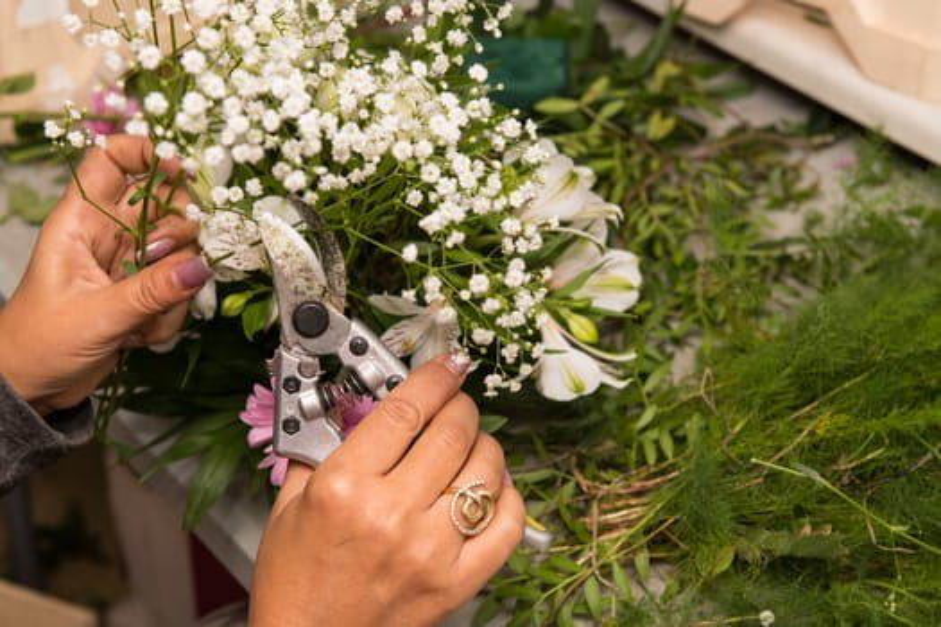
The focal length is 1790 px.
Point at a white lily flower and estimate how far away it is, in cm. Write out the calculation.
Location: (572, 366)
Edges: (540, 357), (628, 382)
Apparent span = sqrt((628 - 540)^2 + (382 - 357)^2) = 91 px
True span ≈ 4.6 cm
Distance = focal length * true span / apparent span = 1790 * 4.6 / 91 = 90.5 cm
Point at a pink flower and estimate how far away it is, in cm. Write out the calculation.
Location: (266, 425)
Edges: (248, 434), (373, 403)
Apparent span = sqrt((373 - 248)^2 + (434 - 403)^2) = 129 px
True span ≈ 6.3 cm
Distance = focal length * true span / apparent span = 1790 * 6.3 / 129 = 87.4 cm
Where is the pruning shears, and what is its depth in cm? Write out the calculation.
Location: (323, 337)
Edges: (266, 215), (538, 549)
Apparent span = sqrt((538 - 266)^2 + (549 - 215)^2) = 431 px
True span ≈ 19.7 cm
Distance = focal length * true span / apparent span = 1790 * 19.7 / 431 = 81.8 cm
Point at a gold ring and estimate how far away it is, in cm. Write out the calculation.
Location: (472, 507)
Edges: (470, 482), (472, 534)
Apparent span = sqrt((472 - 470)^2 + (534 - 482)^2) = 52 px
True span ≈ 2.3 cm
Distance = focal length * true span / apparent span = 1790 * 2.3 / 52 = 79.2 cm
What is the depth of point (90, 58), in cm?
118.4
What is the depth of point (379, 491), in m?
0.787
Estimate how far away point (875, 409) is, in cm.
91.2
